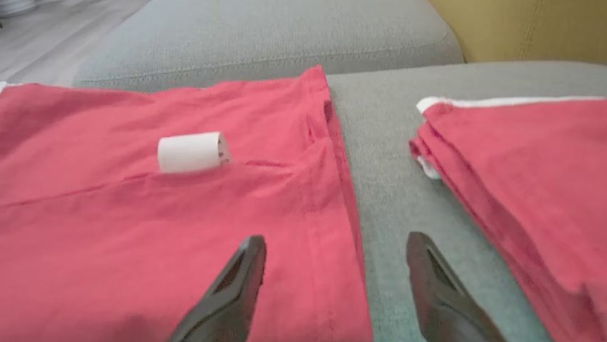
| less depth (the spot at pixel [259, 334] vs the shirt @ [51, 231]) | the spot at pixel [259, 334] |
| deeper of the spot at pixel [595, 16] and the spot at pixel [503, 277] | the spot at pixel [595, 16] |
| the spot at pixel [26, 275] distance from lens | 0.129 meters |
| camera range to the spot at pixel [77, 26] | 2.222 meters |
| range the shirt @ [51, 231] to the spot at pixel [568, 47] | 0.494 meters |
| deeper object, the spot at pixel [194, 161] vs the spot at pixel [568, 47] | the spot at pixel [568, 47] |
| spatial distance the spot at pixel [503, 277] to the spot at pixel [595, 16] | 0.395 meters |
